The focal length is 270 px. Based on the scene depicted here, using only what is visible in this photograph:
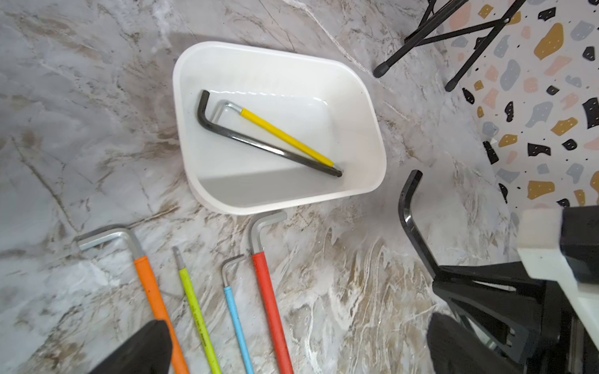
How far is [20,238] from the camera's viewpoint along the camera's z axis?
0.21m

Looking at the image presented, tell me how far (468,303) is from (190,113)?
31.8 cm

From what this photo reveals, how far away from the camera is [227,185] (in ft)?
0.97

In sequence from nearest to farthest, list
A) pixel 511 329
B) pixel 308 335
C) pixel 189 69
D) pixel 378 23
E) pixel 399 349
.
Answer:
pixel 511 329 → pixel 189 69 → pixel 308 335 → pixel 399 349 → pixel 378 23

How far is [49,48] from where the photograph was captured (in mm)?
245

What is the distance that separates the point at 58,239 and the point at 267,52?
0.25m

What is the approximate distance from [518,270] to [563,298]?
0.03 meters

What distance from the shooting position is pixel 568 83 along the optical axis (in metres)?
0.54

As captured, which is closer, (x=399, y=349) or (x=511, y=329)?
(x=511, y=329)

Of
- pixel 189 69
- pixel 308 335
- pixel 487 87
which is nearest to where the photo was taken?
pixel 189 69

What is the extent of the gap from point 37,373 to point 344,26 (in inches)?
21.33

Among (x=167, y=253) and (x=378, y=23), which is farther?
(x=378, y=23)

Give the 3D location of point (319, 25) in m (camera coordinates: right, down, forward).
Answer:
(0.033, -0.247, 0.433)

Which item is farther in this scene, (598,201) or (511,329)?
(598,201)

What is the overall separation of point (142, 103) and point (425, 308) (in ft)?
1.48

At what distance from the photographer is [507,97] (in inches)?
24.64

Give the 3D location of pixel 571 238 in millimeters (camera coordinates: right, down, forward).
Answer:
(145, 26, 144)

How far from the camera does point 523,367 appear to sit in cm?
21.0

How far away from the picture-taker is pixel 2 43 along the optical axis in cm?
22.9

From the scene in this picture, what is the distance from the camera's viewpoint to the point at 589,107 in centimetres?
52.8

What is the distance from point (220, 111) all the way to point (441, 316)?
0.933 ft

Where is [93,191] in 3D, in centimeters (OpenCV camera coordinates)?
(-18.2, 0.3, 23.9)

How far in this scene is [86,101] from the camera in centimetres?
25.0
